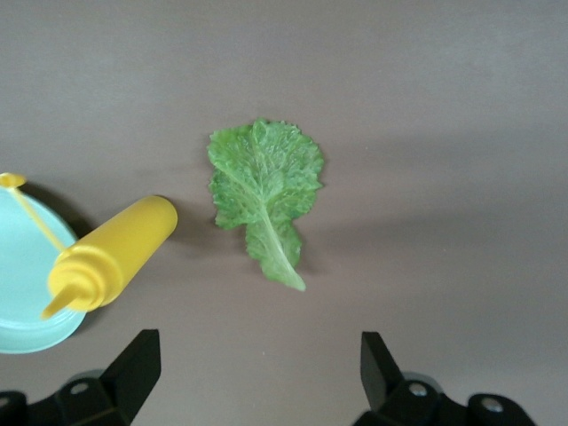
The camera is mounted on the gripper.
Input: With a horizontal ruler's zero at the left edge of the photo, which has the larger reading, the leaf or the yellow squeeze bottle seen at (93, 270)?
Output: the leaf
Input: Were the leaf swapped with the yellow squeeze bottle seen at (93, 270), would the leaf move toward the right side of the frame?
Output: no
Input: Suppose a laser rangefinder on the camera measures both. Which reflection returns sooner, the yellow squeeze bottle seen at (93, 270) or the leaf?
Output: the yellow squeeze bottle
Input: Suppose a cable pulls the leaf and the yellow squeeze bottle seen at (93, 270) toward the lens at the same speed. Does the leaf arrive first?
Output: no
